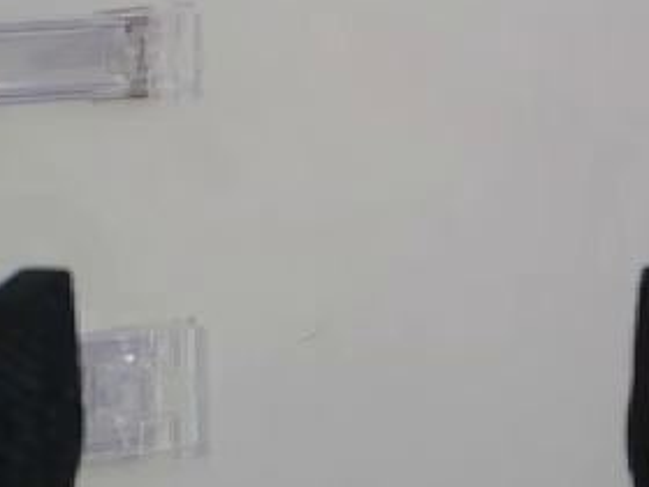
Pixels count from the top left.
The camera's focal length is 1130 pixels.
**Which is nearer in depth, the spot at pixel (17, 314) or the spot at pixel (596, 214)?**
the spot at pixel (17, 314)

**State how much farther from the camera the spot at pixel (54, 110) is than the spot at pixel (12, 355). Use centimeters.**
around 23.6 centimetres

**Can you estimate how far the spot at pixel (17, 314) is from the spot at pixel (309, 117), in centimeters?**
around 23.9 centimetres

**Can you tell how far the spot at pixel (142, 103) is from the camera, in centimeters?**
around 34.0 centimetres

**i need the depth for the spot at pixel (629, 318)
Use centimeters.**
around 31.0 centimetres

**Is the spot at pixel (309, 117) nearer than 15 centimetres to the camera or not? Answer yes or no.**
no

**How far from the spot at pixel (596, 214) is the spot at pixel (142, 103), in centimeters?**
around 13.9 centimetres

